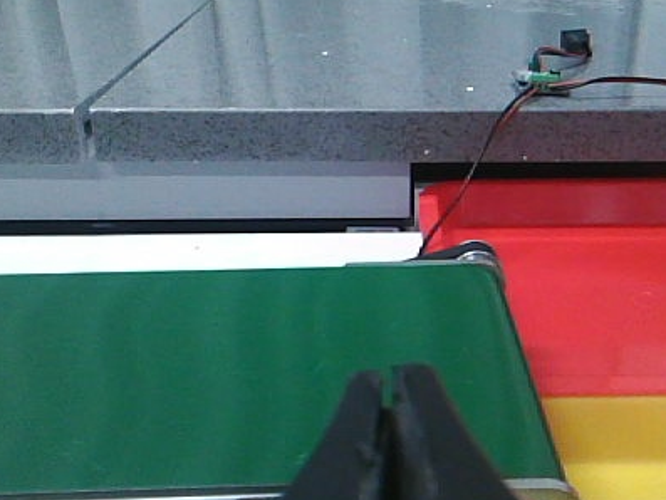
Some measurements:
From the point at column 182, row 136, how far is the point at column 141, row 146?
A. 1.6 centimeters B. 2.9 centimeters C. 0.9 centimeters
B

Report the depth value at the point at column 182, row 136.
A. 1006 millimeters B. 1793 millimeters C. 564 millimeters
C

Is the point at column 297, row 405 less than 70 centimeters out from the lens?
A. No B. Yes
B

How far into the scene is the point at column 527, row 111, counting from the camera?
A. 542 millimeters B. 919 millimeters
A

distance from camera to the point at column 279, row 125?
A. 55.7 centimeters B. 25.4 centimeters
A

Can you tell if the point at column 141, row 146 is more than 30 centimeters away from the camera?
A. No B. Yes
B

